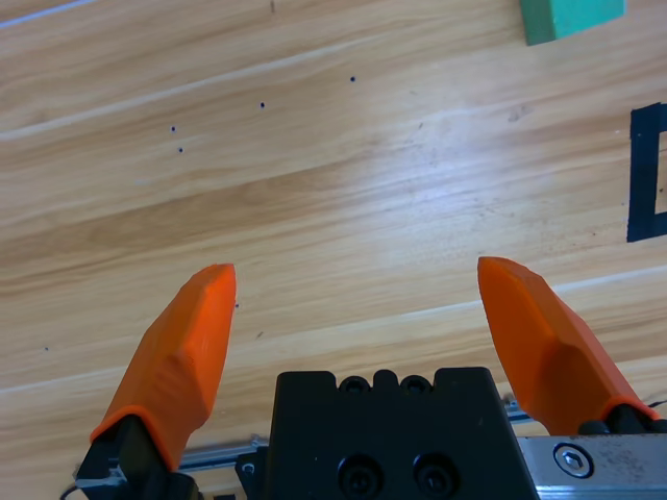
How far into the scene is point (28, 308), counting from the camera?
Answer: ~37 cm.
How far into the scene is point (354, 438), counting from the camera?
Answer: ~7 cm.
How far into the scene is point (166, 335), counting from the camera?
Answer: ~10 cm.
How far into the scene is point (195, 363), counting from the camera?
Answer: ~10 cm.
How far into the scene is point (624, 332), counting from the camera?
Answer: ~36 cm.
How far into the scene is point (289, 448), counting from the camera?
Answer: ~7 cm.
